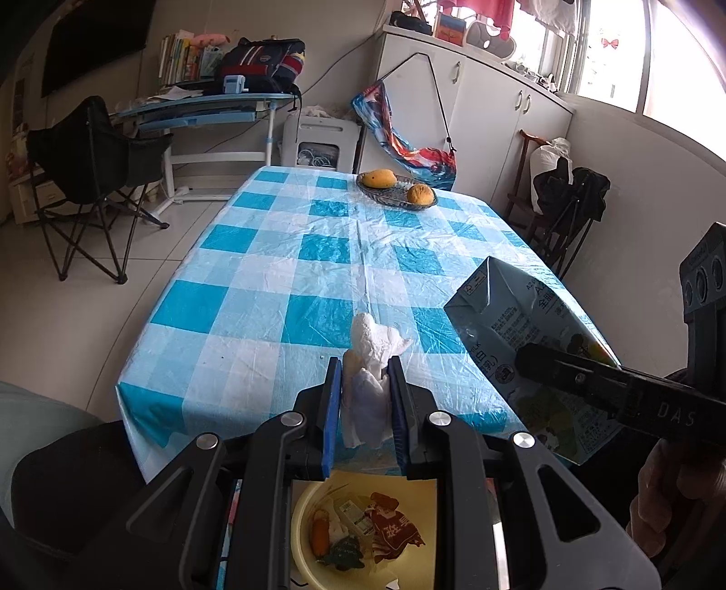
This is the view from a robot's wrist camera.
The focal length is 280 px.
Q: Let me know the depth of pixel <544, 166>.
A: around 110 centimeters
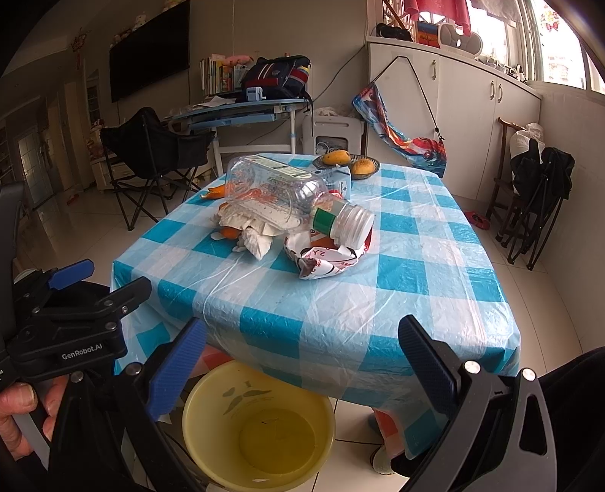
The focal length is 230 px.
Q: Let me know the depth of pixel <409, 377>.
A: around 17 centimeters
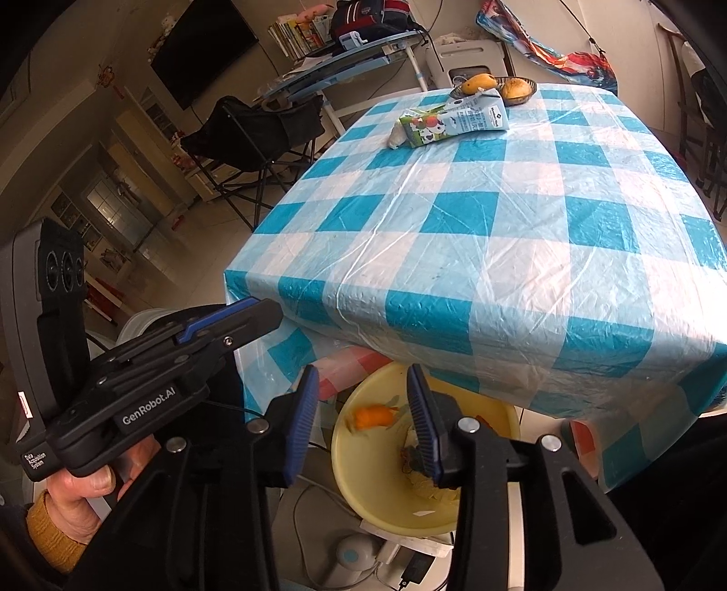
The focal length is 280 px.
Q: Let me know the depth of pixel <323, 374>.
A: around 40 centimeters
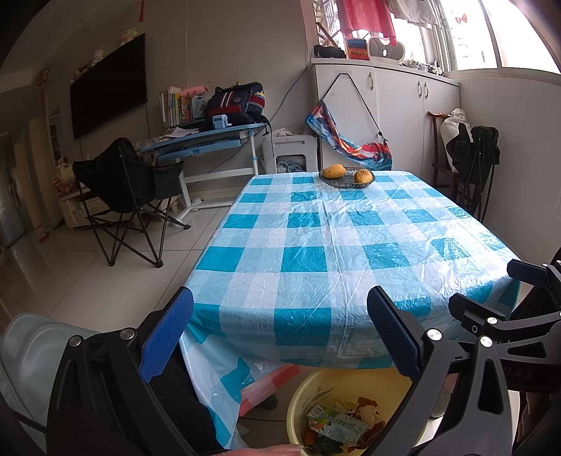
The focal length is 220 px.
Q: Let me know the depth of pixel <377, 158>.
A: around 127 centimeters
